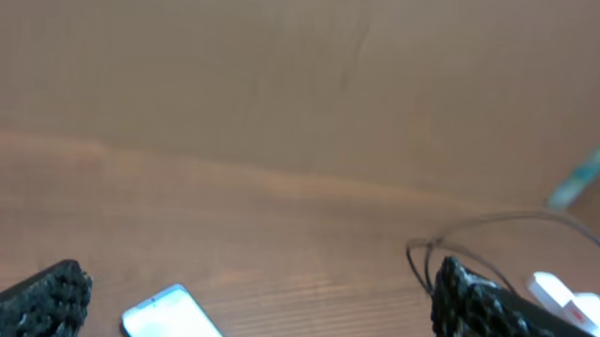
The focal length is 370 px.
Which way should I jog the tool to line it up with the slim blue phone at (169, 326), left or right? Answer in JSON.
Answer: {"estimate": "left"}
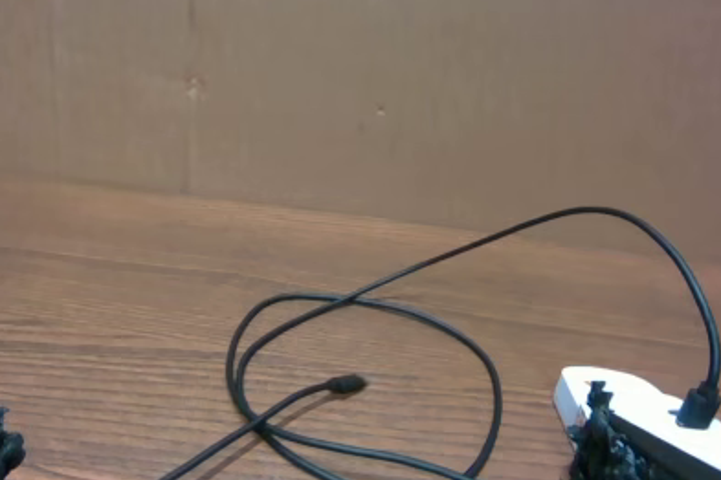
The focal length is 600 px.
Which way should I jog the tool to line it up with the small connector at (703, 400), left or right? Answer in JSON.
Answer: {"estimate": "right"}
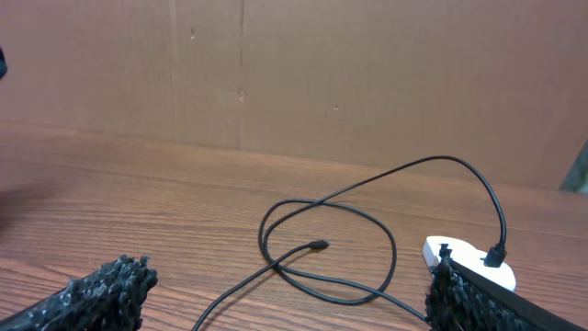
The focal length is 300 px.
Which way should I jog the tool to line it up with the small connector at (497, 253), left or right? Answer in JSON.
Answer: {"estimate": "right"}
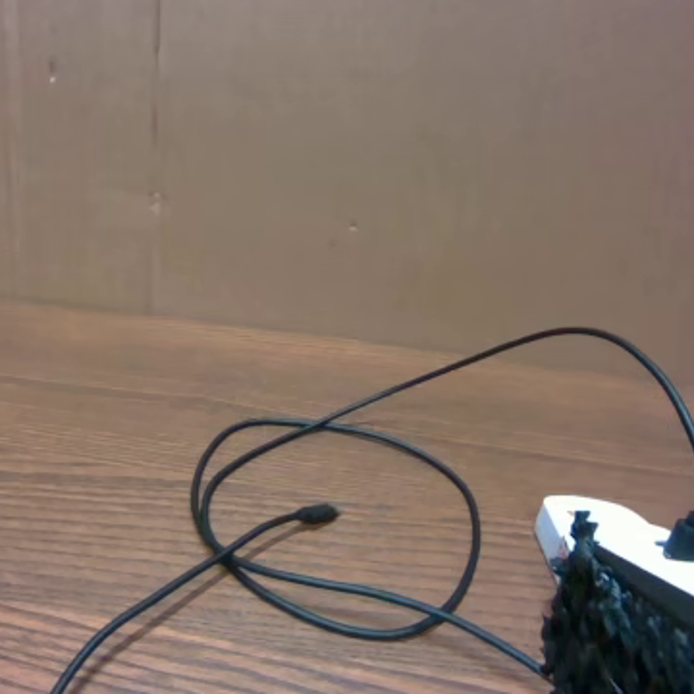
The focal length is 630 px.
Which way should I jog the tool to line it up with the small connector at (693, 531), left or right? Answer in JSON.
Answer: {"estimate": "right"}
